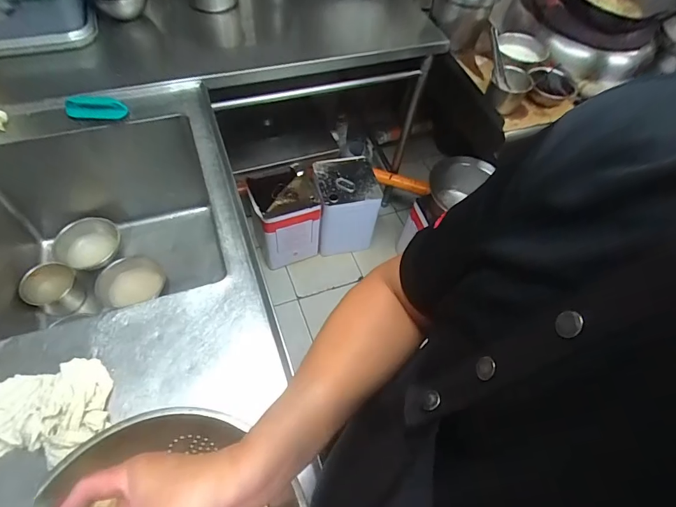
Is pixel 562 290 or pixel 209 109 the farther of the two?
pixel 209 109

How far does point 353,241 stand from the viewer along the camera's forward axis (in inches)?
69.52

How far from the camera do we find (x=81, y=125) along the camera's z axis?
0.982 meters

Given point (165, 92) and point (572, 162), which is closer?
point (572, 162)

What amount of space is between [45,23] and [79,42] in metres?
0.083

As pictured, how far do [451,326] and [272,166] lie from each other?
55.44 inches

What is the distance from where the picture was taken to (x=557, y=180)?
0.810 ft

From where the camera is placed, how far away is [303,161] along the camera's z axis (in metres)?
1.625

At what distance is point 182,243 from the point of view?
4.161ft

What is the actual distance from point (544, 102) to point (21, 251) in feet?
5.186

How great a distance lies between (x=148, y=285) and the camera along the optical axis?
3.760 feet

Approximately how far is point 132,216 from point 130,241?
0.096m

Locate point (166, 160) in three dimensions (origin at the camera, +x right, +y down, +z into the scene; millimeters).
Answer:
(-480, -259, 1126)

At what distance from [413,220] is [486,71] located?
0.599 m

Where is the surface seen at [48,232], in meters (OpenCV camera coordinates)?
(-0.842, -0.060, 1.170)

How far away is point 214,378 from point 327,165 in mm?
1097

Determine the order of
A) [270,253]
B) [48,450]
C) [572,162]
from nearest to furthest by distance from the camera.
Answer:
1. [572,162]
2. [48,450]
3. [270,253]

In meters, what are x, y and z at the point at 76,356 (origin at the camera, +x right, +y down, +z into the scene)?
(-0.431, 0.170, 0.665)

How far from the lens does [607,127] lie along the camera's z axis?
0.236 metres

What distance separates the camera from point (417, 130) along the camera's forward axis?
6.152ft

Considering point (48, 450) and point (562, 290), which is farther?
point (48, 450)

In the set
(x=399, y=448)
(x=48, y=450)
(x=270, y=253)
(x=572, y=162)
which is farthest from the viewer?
(x=270, y=253)

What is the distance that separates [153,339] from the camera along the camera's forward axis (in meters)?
0.700
